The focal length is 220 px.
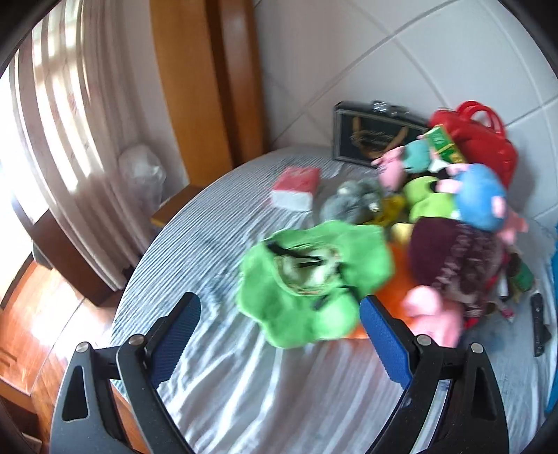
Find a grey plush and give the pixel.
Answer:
[352, 199]

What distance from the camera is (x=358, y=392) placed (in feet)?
0.663

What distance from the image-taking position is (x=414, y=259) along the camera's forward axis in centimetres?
20.4

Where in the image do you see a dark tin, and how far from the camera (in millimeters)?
(373, 134), 501 millimeters

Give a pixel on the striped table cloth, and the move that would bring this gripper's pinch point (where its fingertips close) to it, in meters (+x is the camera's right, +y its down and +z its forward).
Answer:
(223, 244), offset (-0.104, -0.018, 0.275)

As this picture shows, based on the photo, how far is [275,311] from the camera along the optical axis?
0.250m

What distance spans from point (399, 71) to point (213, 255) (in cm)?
70.5

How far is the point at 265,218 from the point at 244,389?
0.328m

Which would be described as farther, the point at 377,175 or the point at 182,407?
the point at 377,175

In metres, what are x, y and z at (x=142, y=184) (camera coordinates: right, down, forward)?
(-0.753, -0.287, 0.994)

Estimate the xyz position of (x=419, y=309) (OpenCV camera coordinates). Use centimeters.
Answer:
(14.9, 7.7, 18.1)

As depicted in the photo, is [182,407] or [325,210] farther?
[325,210]

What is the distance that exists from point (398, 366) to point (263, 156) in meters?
0.700

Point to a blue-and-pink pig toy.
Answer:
(480,196)

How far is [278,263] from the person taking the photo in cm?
28.6

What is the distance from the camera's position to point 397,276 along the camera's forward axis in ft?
0.686

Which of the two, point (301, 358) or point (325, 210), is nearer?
point (301, 358)

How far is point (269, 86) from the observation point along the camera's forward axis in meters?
0.629

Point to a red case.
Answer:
(478, 140)

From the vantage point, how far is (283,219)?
44.2 cm

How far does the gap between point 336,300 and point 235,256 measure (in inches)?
8.70

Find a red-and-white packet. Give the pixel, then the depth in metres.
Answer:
[296, 185], 0.436 metres

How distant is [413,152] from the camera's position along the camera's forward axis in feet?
1.321
